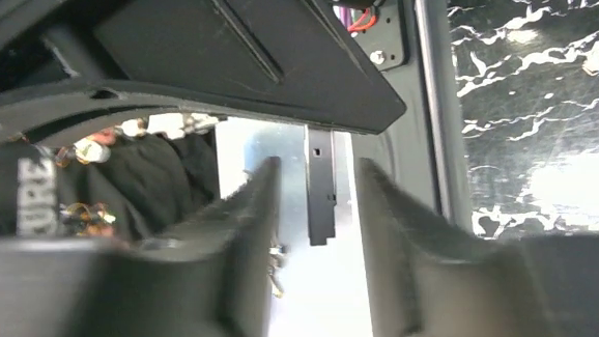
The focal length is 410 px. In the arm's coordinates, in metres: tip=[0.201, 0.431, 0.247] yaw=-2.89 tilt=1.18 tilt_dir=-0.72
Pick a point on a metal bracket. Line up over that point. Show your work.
Metal bracket: at (318, 141)
Spot straight below the gripper: (588, 136)
Gap right in the picture ≈ 0.019 m (measured parallel to the ground, though from here the point appears left of the landing spot)
Gap up in the picture ≈ 0.011 m
Picture right, in the arm's axes = (cos(yaw), sin(yaw)) = (cos(-2.89), sin(-2.89)) = (-0.969, -0.249)
Picture up, in the arm's axes = (-sin(yaw), cos(yaw)) = (0.249, -0.969)
Move = gap right · picture right + gap up · picture up = 0.019 · (-0.969, -0.249) + 0.011 · (0.249, -0.969) = (-0.016, -0.015) m
Target = tip + move = (0.201, 0.431) + (-0.016, -0.015) = (0.185, 0.416) m
Distance to move = √((-0.016)² + (-0.015)²) = 0.022 m
Lined up to begin with (within 0.02 m)? 0.022 ≥ 0.02, so no
